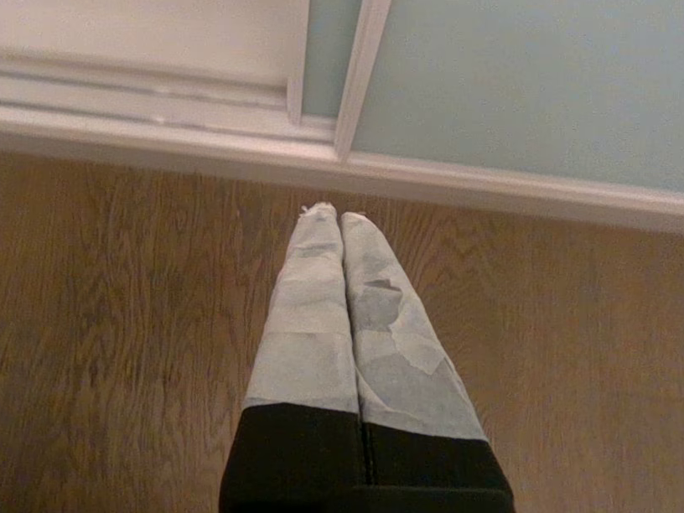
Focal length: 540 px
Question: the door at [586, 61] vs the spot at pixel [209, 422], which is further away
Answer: The spot at pixel [209, 422]

